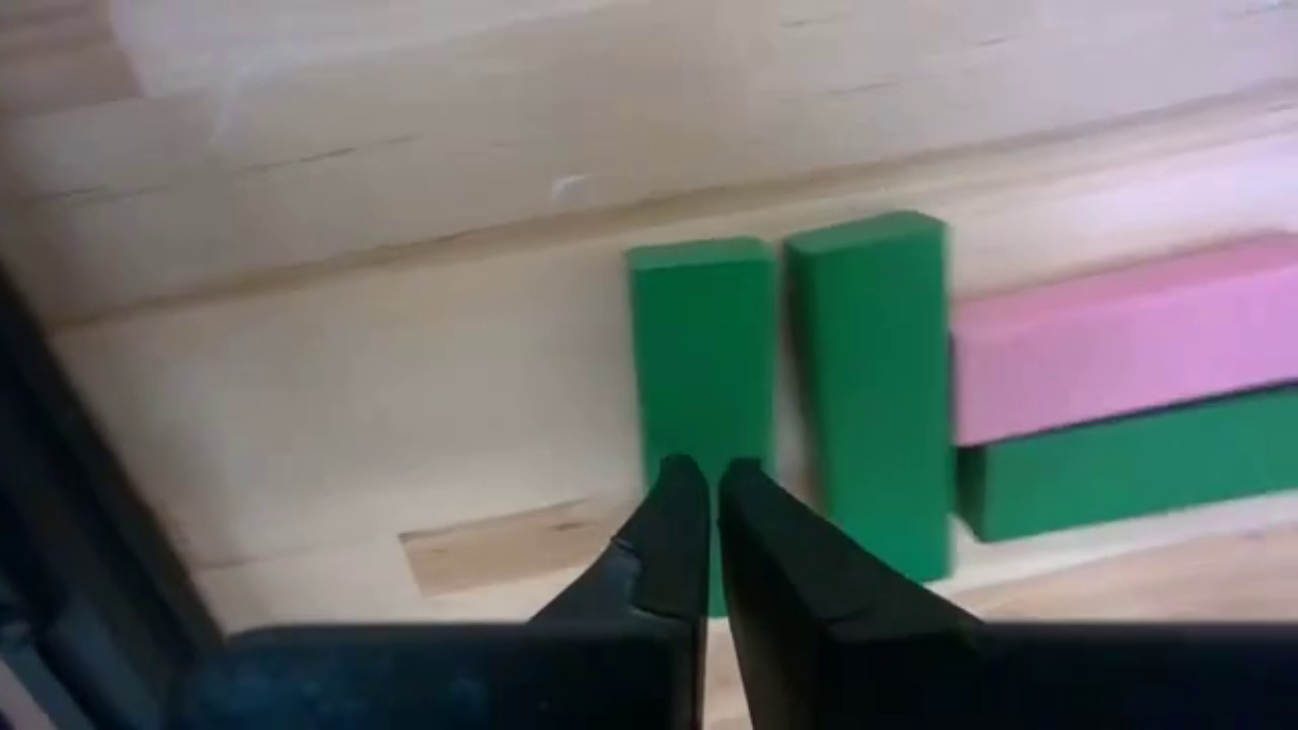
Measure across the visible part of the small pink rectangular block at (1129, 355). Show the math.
Actual size ≈ 2.6 cm
Edge pixels: (1112, 272), (1141, 409)
Size in the image = √((1141 − 1112)² + (409 − 272)²) = 140 px
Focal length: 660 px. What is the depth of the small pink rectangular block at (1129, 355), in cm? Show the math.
Depth = focal length × actual size ÷ size in the image = 660 × 2.6 ÷ 140 = 12.3 cm
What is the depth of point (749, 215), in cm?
11.5
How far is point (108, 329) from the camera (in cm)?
11.4
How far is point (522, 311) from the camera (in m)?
0.12
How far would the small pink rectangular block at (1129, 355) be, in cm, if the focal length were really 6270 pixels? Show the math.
Depth = focal length × actual size ÷ size in the image = 6270 × 2.6 ÷ 140 = 116.4 cm
